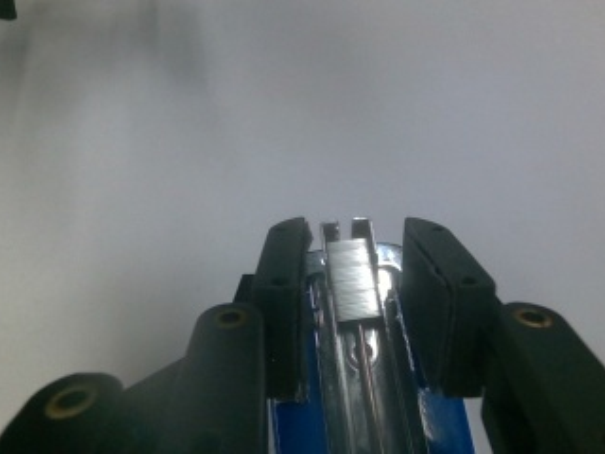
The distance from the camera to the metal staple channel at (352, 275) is 9 centimetres.
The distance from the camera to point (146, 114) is 21 centimetres.
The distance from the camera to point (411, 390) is 8 centimetres.
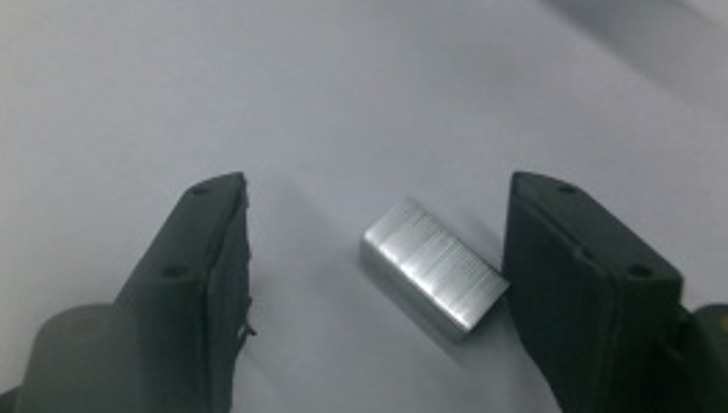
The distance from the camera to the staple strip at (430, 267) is 11 centimetres.
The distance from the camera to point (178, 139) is 12 centimetres.
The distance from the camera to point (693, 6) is 14 centimetres.
